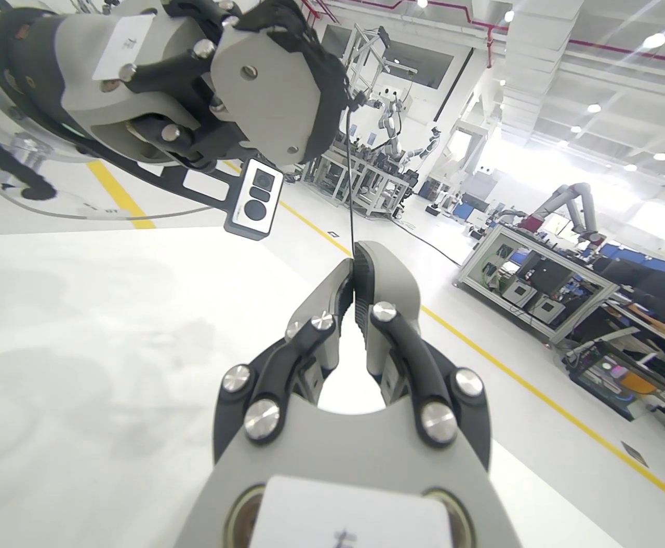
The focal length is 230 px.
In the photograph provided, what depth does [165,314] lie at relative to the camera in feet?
1.020

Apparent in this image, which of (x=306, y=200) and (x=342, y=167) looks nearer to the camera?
(x=306, y=200)

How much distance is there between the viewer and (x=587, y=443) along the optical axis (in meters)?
1.482

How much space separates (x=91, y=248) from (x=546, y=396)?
2.544m

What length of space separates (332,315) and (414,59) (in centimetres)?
747.4

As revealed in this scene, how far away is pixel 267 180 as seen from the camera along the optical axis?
21.1 cm

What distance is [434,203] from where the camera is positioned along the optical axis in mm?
6351

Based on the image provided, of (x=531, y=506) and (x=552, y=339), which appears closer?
(x=531, y=506)

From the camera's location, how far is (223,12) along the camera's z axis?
10.3cm

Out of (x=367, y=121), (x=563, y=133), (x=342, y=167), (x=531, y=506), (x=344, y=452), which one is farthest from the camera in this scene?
(x=563, y=133)

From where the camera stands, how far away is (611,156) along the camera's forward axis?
15.774ft

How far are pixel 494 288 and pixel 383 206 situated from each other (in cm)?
233.1

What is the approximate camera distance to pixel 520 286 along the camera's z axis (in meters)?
2.699

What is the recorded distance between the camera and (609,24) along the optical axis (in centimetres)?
334.6

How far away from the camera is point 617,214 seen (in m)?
4.355

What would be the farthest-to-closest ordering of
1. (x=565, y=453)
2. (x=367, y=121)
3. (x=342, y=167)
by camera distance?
(x=367, y=121) → (x=342, y=167) → (x=565, y=453)

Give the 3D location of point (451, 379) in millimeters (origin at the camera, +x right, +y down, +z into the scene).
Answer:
(29, 36, 67)

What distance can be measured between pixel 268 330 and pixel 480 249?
9.907 ft

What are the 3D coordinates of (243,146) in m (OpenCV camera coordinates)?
(-0.056, -0.056, 0.118)

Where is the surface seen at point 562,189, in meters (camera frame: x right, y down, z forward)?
(2.546, -0.811, 2.806)

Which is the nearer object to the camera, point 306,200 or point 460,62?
point 306,200

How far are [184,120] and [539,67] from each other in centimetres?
594.9

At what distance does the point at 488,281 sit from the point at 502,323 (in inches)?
21.04
